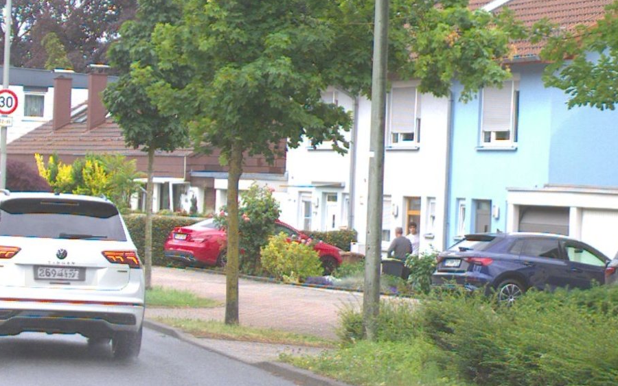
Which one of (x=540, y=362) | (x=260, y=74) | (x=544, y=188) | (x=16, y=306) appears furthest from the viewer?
(x=544, y=188)

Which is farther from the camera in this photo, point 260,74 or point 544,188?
point 544,188

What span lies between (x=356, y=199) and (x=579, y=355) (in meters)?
44.8

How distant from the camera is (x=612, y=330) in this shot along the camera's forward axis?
1514 cm

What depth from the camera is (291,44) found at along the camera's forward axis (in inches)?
1179

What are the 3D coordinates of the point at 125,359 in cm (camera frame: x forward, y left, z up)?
(2290, 179, -162)

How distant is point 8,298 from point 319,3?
10.1 m

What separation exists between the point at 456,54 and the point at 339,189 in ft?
99.8

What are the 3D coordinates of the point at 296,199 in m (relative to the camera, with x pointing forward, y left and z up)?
(62.72, 0.34, -0.18)

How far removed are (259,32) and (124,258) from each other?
8.35m

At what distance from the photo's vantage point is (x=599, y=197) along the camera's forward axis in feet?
150

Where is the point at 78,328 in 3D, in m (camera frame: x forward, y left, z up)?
(22.49, 2.20, -1.29)

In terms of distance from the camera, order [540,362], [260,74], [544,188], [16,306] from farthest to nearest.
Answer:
[544,188]
[260,74]
[16,306]
[540,362]

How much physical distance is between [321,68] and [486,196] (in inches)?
870

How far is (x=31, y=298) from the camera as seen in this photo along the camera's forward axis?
2222 cm

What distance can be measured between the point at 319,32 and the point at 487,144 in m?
22.6

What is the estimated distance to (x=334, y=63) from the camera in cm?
3116

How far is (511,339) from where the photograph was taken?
16573 mm

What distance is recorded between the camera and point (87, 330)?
2230cm

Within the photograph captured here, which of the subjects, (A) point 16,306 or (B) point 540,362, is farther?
(A) point 16,306

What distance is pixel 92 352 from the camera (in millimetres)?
24127

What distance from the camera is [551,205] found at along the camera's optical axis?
48.6 m
